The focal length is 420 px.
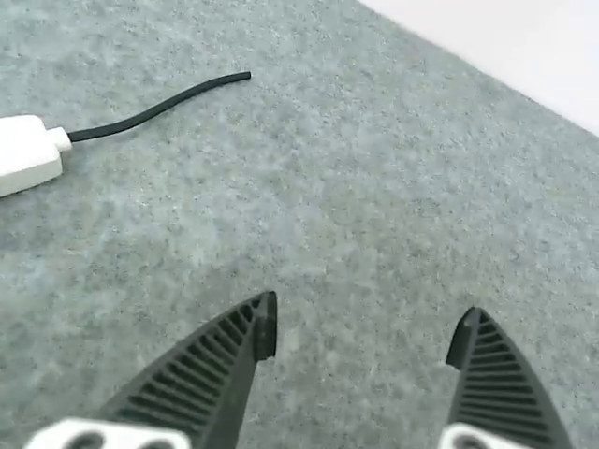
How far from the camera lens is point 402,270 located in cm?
24.5

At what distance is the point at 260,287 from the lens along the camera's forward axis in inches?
8.37

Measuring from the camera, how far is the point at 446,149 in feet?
1.001

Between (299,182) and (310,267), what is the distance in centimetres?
5.4

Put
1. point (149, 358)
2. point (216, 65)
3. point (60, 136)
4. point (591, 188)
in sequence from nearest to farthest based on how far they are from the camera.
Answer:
point (149, 358), point (60, 136), point (216, 65), point (591, 188)

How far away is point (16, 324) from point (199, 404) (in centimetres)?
13.0

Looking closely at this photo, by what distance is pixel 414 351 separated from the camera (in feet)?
0.735

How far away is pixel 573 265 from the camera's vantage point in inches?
11.55

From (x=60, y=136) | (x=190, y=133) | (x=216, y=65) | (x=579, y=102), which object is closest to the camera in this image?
(x=60, y=136)

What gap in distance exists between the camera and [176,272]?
0.203 metres

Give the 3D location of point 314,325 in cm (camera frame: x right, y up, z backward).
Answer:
(1.0, -5.2, -21.3)

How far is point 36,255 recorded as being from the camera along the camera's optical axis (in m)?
0.188

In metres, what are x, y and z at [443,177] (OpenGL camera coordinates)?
(0.102, 0.031, -0.292)

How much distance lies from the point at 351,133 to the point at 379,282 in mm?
105

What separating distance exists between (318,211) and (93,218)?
4.65 inches

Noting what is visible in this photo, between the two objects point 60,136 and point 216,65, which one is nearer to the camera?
point 60,136

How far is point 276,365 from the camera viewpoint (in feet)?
0.651

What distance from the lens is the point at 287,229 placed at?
0.233 metres

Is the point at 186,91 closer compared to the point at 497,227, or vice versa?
the point at 186,91

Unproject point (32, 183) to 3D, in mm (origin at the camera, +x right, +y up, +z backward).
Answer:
(-124, 18, -201)

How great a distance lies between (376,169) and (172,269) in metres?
0.145

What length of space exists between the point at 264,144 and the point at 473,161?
6.19 inches

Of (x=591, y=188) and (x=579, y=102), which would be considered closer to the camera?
(x=591, y=188)
